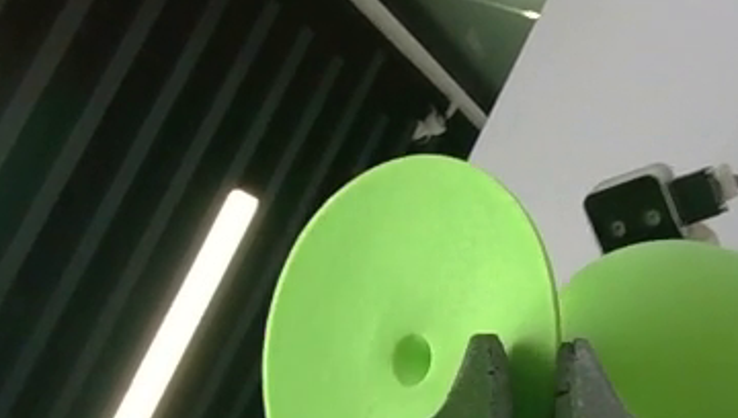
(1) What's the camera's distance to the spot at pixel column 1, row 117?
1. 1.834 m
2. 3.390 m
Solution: 1. 1.834 m
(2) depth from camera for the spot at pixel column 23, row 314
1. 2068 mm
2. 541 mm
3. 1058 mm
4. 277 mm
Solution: 1. 2068 mm
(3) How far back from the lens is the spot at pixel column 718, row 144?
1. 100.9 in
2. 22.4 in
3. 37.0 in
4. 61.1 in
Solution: 3. 37.0 in
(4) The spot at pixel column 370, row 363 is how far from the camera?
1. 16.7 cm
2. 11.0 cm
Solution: 1. 16.7 cm
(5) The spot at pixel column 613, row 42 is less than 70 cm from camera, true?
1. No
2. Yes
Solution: 1. No
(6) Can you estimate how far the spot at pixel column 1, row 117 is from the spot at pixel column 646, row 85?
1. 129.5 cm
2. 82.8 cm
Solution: 1. 129.5 cm
